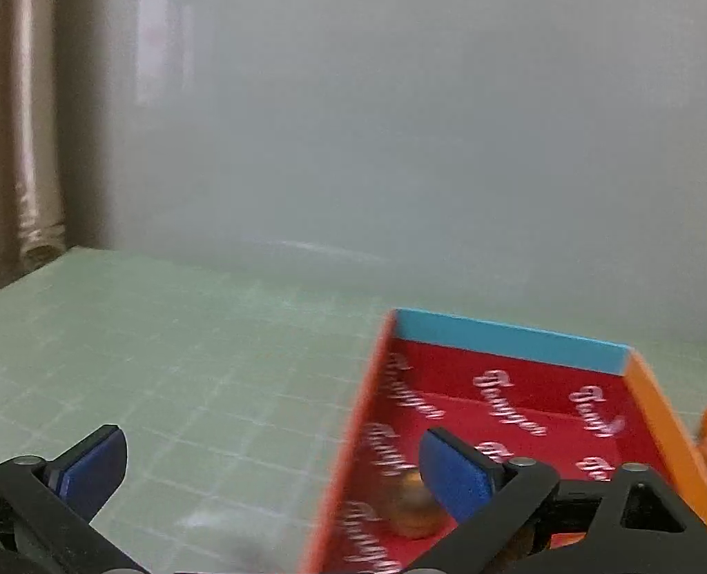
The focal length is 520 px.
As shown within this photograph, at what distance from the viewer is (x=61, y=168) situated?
0.582m

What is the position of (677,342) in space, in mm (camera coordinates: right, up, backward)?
(344, -53, -463)

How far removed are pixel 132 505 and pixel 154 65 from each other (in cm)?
48.7

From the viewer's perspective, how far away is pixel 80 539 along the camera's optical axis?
0.205ft

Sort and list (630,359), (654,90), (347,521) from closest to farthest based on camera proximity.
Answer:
1. (347,521)
2. (630,359)
3. (654,90)

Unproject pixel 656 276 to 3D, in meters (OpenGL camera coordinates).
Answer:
(0.317, 0.013, -0.468)

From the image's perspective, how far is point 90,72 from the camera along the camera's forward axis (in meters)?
0.533

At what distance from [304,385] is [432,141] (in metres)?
0.279

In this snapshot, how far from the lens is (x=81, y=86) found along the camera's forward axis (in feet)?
1.773

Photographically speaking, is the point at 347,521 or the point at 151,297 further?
the point at 151,297

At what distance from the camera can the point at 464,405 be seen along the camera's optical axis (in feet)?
1.063

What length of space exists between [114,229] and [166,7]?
283 millimetres

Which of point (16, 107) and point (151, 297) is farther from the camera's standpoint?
point (16, 107)

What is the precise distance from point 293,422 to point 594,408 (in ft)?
0.658

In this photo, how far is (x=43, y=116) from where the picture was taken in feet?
1.629

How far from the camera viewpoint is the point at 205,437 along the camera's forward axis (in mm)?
268

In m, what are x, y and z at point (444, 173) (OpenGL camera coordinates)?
(0.091, 0.111, -0.493)

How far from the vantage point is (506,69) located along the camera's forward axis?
0.448 meters

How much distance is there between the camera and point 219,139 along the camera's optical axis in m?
0.531

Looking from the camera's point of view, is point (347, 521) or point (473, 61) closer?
point (347, 521)

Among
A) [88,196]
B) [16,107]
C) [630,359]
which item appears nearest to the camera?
[630,359]

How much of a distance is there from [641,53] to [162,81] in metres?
0.510

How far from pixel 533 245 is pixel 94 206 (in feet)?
1.703
